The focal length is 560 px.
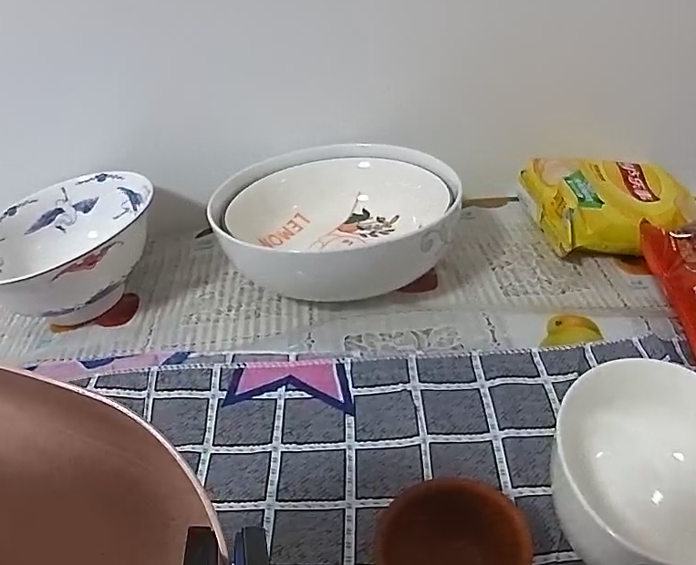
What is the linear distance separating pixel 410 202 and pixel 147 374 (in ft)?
0.857

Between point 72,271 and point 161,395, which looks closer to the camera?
point 161,395

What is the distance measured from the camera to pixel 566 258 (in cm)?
45.7

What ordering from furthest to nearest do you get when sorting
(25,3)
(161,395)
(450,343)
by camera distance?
(25,3) > (450,343) > (161,395)

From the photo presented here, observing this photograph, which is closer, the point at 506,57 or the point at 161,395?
the point at 161,395

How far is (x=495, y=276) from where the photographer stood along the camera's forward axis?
1.439 feet

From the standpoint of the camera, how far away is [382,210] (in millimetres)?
499

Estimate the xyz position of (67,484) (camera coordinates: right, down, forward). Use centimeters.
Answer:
(-7.5, 5.3, 13.1)

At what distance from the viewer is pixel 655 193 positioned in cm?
45.8

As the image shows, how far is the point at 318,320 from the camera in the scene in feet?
1.343

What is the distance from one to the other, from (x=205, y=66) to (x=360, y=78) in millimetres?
138

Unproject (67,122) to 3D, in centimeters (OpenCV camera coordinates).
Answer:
(-25.7, -16.6, 47.9)

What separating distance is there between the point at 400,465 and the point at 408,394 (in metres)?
0.050

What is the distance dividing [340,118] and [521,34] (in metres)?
0.195

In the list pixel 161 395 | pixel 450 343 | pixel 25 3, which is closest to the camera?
pixel 161 395

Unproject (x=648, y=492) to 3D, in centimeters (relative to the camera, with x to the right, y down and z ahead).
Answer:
(16.4, 9.8, 25.2)

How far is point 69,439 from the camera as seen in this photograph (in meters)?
0.132

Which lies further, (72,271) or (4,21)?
(4,21)

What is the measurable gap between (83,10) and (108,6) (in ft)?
0.077

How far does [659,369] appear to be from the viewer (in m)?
0.267

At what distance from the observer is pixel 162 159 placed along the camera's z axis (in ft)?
1.675

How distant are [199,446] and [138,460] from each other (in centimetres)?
19.5

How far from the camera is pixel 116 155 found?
502 mm
